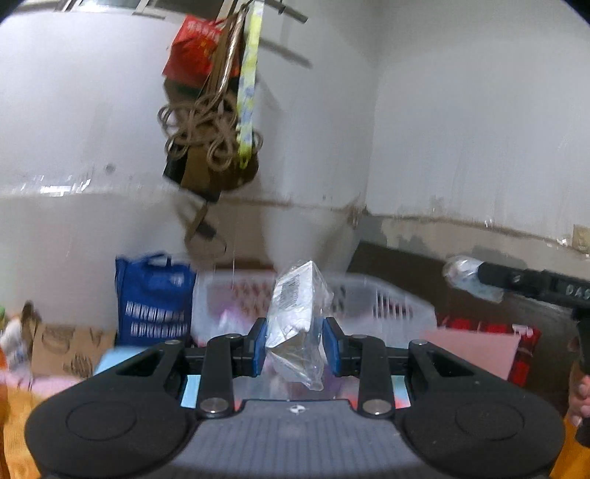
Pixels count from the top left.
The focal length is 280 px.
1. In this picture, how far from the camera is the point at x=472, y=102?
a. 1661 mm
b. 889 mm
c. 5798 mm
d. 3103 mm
b.
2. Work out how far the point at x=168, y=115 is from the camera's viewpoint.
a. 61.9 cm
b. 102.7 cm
a.
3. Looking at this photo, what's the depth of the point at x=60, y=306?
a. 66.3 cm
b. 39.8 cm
a.
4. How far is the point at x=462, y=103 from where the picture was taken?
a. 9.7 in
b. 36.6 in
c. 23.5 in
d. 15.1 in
b.
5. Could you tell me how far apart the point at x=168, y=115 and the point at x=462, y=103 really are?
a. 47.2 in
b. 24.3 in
a.
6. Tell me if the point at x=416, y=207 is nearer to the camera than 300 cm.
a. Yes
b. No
a.
